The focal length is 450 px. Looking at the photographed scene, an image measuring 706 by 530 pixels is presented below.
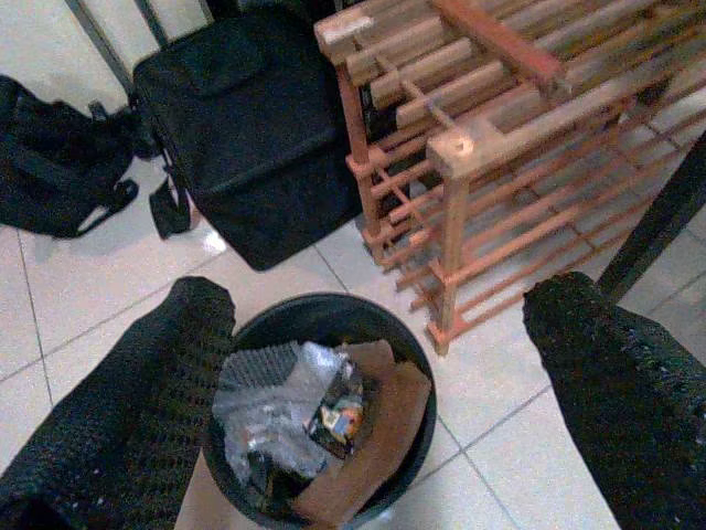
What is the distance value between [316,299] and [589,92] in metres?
0.33

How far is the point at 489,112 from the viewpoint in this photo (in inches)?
12.89

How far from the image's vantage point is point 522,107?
13.14 inches

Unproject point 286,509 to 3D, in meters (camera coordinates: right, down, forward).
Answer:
(-0.067, 0.258, 0.453)

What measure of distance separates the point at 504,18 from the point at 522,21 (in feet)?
0.13

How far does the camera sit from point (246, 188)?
640mm

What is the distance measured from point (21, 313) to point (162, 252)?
0.948 feet

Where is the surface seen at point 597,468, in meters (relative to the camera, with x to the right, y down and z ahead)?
(0.043, 0.037, 0.077)

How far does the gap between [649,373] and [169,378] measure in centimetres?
7.2

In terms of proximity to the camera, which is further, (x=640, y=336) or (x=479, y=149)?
(x=479, y=149)

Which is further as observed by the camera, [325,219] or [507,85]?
[325,219]

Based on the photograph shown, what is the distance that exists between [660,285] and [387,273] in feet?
1.37

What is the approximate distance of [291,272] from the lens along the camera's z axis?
0.79 metres

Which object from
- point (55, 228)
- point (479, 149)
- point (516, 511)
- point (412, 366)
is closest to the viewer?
point (479, 149)

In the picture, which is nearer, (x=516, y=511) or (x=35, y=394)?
(x=516, y=511)

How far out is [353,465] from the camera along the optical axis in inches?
17.90

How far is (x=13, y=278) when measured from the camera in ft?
2.91

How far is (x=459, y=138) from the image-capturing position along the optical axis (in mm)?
320

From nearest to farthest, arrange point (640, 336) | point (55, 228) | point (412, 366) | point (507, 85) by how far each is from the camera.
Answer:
point (640, 336)
point (507, 85)
point (412, 366)
point (55, 228)

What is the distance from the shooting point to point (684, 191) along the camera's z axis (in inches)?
12.07

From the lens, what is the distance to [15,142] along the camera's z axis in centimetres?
73.9

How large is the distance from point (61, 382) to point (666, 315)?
97.0cm

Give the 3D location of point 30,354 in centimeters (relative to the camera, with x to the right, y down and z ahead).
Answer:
(-57.4, 17.2, 79.0)
